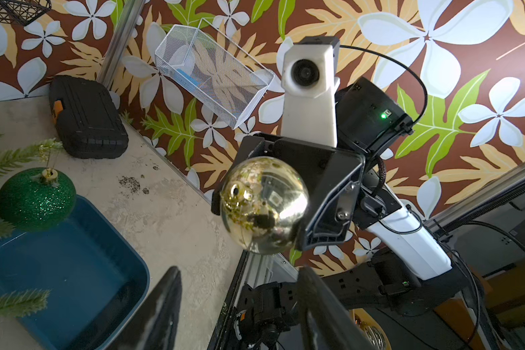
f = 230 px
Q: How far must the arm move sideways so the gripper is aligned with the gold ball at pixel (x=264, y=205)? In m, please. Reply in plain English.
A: The left/right displacement of the gold ball at pixel (x=264, y=205) relative to the tool tip is 0.013 meters to the right.
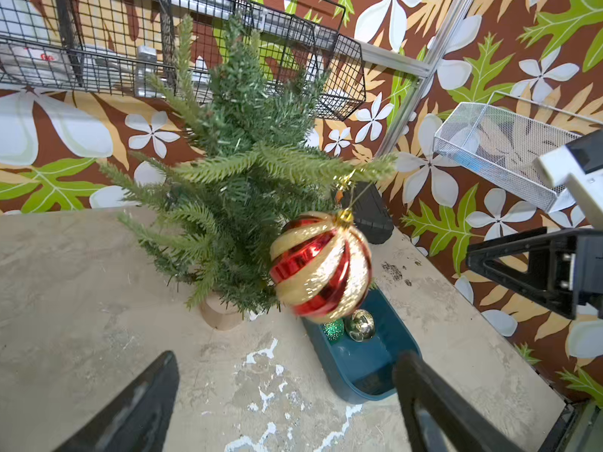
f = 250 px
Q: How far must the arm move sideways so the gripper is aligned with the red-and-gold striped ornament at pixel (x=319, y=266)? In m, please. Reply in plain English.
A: The left/right displacement of the red-and-gold striped ornament at pixel (x=319, y=266) relative to the tool tip is 0.019 meters to the right.
